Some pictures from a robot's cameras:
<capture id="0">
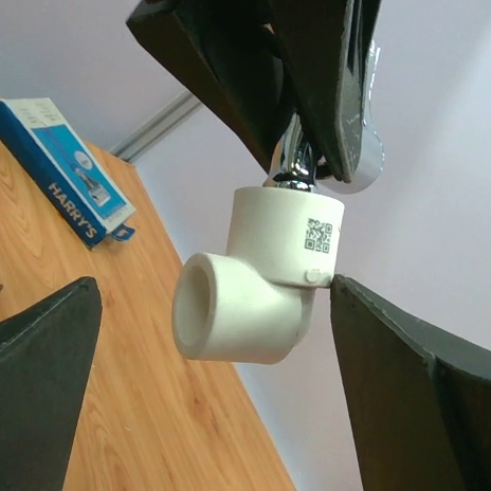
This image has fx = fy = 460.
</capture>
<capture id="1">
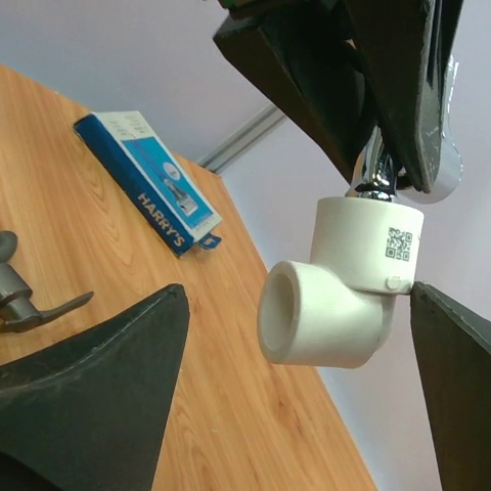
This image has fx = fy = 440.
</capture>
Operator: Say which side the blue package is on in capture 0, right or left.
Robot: left
